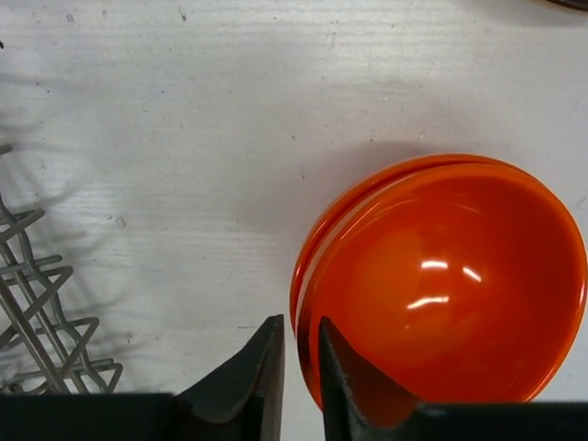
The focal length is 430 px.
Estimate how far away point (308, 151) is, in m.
0.192
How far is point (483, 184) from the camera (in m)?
0.153
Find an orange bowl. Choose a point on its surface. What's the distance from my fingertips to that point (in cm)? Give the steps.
Where the fingertips would meet: at (298, 312), depth ≈ 14.9 cm
Orange bowl: at (445, 264), depth ≈ 19.1 cm
Ahead = object depth - fingertip depth = 19.1 - 14.9 = 4.2 cm
Right of the fingertips ≈ 6.5 cm
Down from the fingertips ≈ -1.6 cm
Total distance = √(ahead² + right² + down²) = √(4.2² + 6.5² + (-1.6)²) = 7.9 cm
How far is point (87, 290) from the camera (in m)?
0.214
